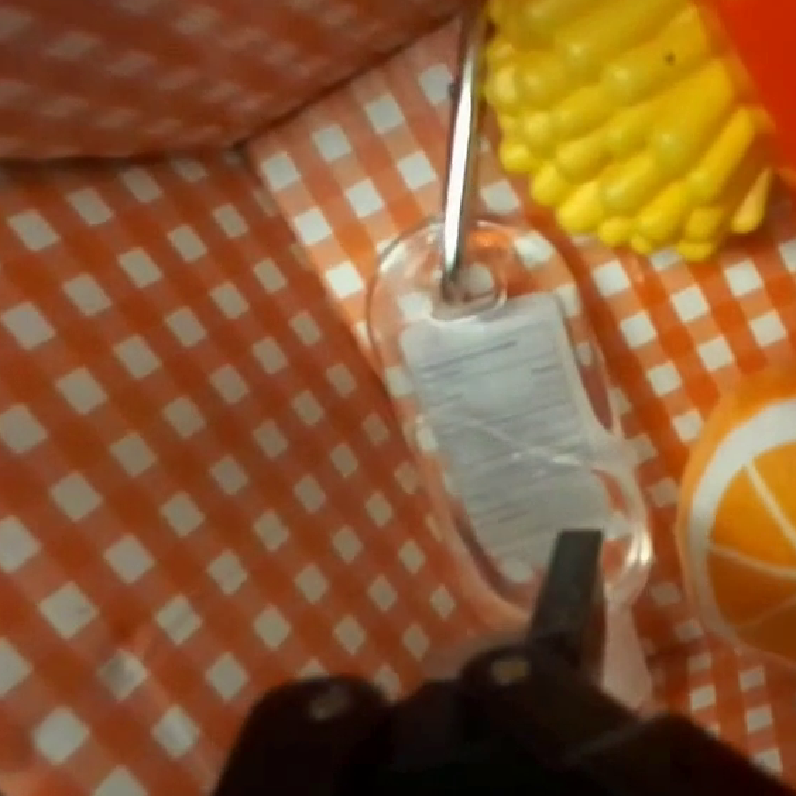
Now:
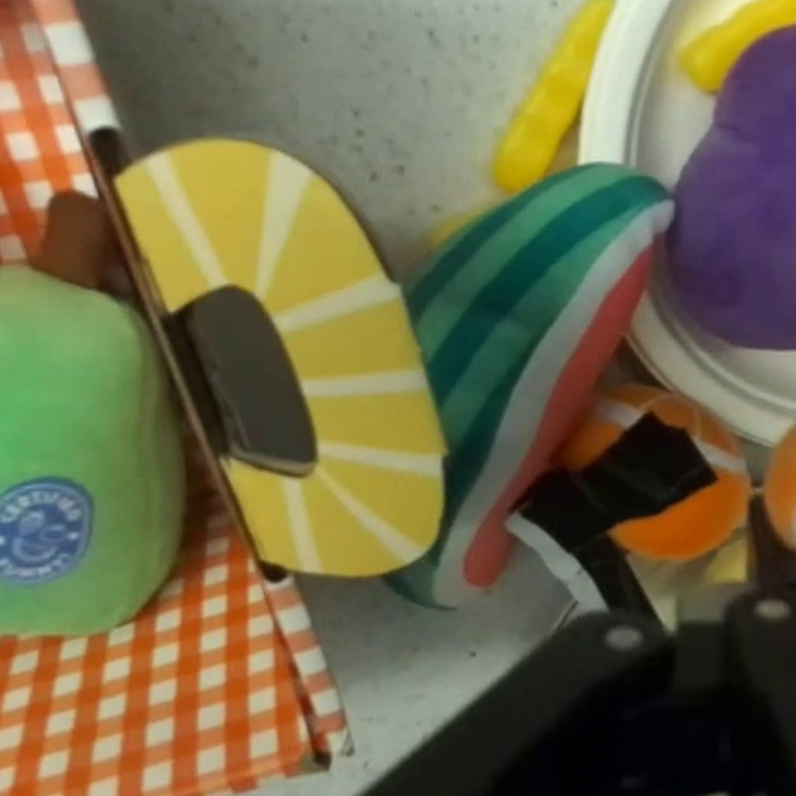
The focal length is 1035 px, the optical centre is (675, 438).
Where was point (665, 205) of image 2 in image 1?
out of view
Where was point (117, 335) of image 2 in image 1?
out of view
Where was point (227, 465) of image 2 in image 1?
out of view
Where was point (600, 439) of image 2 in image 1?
out of view
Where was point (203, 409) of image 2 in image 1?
out of view
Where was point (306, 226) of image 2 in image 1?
out of view
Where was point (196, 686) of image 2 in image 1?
out of view
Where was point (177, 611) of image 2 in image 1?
out of view
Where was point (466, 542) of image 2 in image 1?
out of view
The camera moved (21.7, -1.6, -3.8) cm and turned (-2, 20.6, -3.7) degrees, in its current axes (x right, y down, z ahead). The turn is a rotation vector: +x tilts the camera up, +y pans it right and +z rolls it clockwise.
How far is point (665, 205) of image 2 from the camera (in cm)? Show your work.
In image 1: out of view, so can't triangulate
Depth by eye: about 24.2 cm
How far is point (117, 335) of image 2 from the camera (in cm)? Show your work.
In image 1: out of view, so can't triangulate
Depth by eye: about 22.0 cm
